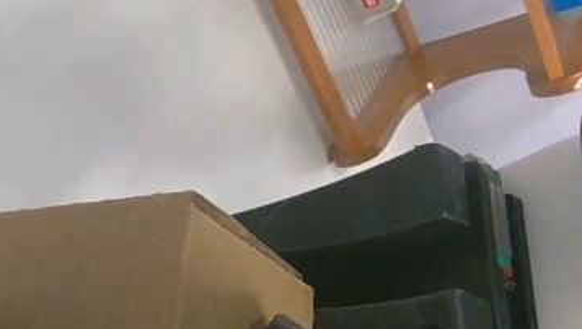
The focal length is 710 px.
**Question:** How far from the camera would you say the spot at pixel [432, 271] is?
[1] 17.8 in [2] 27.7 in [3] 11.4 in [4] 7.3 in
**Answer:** 4

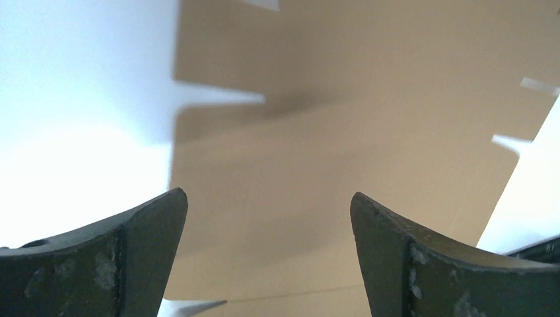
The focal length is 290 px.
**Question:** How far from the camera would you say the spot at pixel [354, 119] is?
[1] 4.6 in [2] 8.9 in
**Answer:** 2

